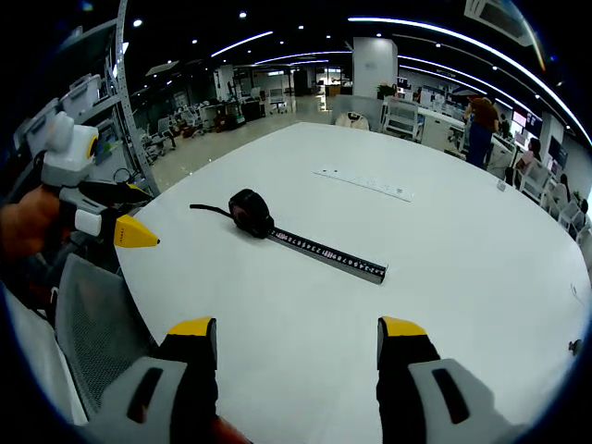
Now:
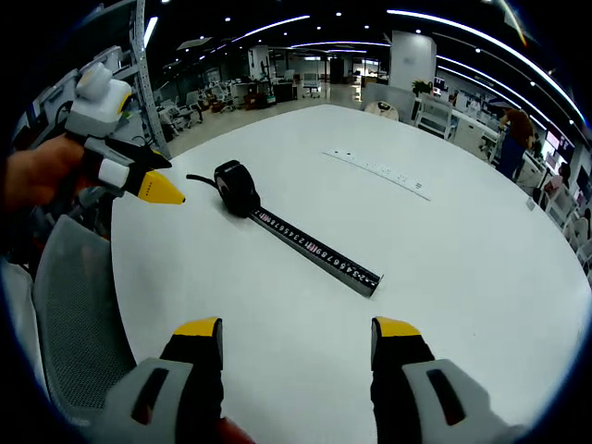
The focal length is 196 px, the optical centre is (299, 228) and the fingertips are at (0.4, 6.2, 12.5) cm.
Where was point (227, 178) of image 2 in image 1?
[245, 206]
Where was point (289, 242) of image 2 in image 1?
[307, 253]
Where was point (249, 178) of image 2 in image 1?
[264, 204]
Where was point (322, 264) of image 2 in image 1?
[339, 265]
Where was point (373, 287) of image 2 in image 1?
[382, 275]
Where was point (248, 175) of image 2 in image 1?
[263, 201]
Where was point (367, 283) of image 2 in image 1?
[377, 274]
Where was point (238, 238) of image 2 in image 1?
[255, 255]
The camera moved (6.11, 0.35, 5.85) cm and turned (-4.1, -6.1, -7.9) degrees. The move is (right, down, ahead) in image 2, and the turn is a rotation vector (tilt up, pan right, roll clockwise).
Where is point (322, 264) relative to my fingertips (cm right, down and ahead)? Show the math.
Same point in image 1: (339, 265)
Lens distortion: small
With the camera's turn undone = (339, 265) rotated by (4.1, 6.1, 7.9) degrees = (356, 258)
Disparity in x = 356 - 322 = 34 px
Pixels from centre = 356 - 299 = 57 px
Depth = (focal length × move right - pixels from centre × move ahead) / disparity = (196 × 6.11 - 57 × 5.85) / 34 = (1197.56 - 333.45) / 34 = 864.11 / 34 = 25.4 cm
Right of the camera = (x - centre x) × depth / focal length = (322 - 299) × 25.4 / 196 = 3.0 cm
Down from the camera = (y - centre y) × depth / focal length = (264 - 228) × 25.4 / 196 = 4.7 cm
Offset = (right, down, depth) - fingertips = (3.0, 4.7, 25.4) - (0.4, 6.2, 12.5) = (2.6, -1.5, 12.9) cm
If I closed now, would that point be between the fingertips? no
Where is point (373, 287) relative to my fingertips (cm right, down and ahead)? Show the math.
Same point in image 1: (382, 275)
Lens distortion: too large to triangulate
Depth ≈ 21.3 cm
Right of the camera ≈ 8.7 cm
Down from the camera ≈ 7.0 cm
Offset = (right, down, depth) - fingertips = (8.7, 7.0, 21.3) - (0.4, 6.2, 12.5) = (8.3, 0.8, 8.8) cm
If I closed now, would that point be between the fingertips? no
